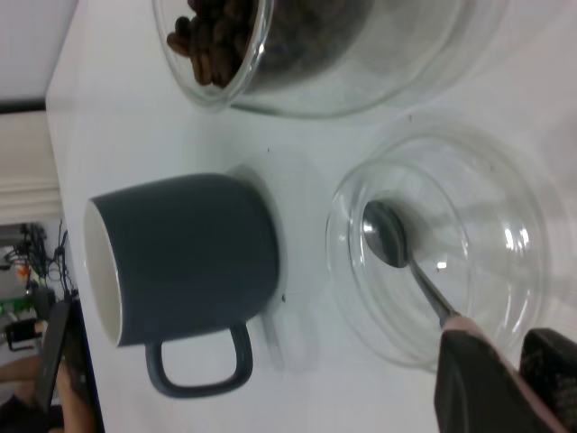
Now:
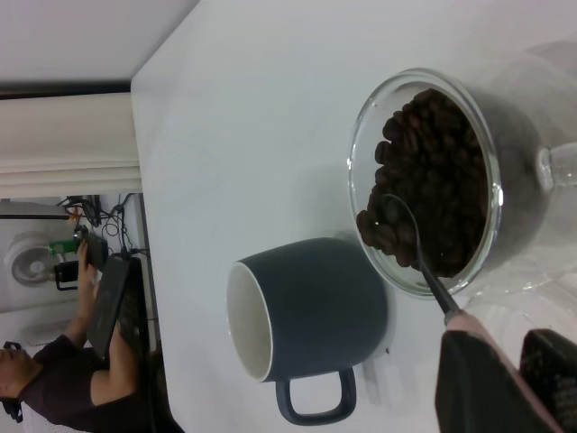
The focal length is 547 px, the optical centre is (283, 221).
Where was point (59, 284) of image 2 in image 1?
[12, 345]
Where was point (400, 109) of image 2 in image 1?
out of view
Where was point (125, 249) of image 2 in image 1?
[68, 292]
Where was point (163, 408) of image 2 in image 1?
out of view
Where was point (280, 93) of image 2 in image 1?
[159, 39]
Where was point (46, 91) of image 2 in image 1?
out of view
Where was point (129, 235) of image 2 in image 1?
[70, 277]
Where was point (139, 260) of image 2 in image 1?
[79, 300]
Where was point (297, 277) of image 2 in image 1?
[156, 207]
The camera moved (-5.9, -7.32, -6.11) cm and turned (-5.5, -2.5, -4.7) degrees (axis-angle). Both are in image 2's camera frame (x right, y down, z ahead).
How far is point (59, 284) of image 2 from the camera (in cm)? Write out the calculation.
In image 1: (12, 345)
Lens distortion: small
Corrected for the turn = (12, 345) rotated by (5.5, 2.5, 4.7) degrees = (38, 268)
Parallax in x = 38 - 59 = -21 px
Pixels from centre = 38 - 283 = -245 px
Depth = (focal length * move right - pixels from centre * move ahead) / parallax = (547 * (-5.9) - (-245) * (-6.11)) / (-21) = (-3227.3 - 1496.95) / (-21) = -4724.25 / (-21) = 225.0 cm
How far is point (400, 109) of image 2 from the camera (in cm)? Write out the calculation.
In image 1: out of view, so can't triangulate
Depth: about 23.0 cm
